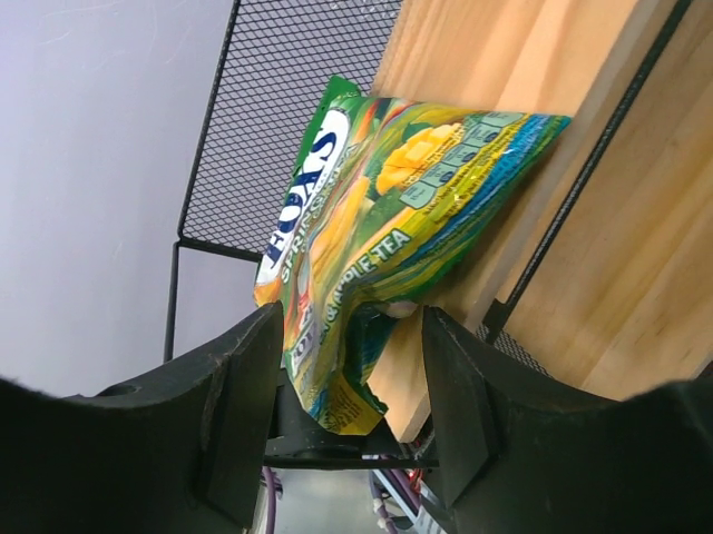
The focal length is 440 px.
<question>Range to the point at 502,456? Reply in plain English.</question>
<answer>The point at 502,456 lies at roughly 0.067 meters from the camera.</answer>
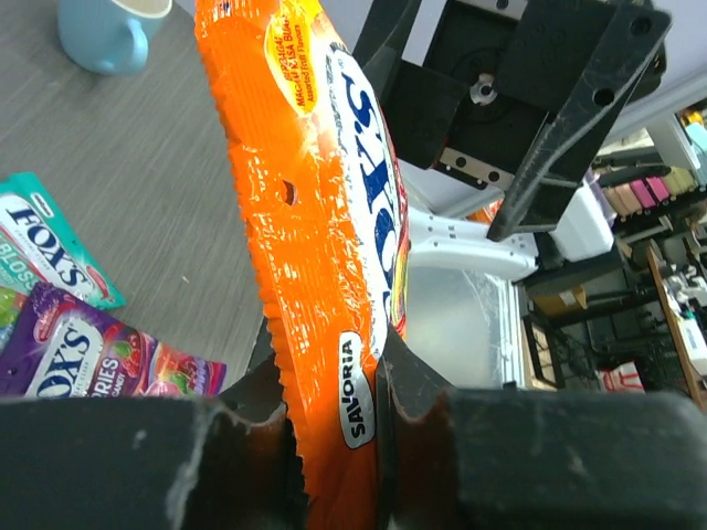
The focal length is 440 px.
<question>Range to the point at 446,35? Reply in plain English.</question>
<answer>The point at 446,35 lies at roughly 0.231 meters from the camera.</answer>
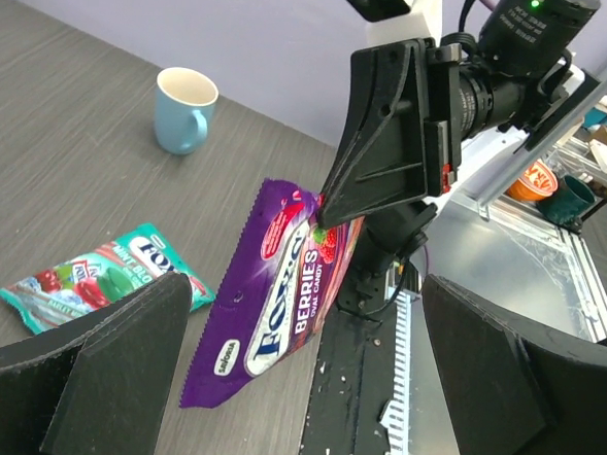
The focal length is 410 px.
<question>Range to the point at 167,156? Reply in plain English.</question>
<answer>The point at 167,156 lies at roughly 0.604 meters from the camera.</answer>
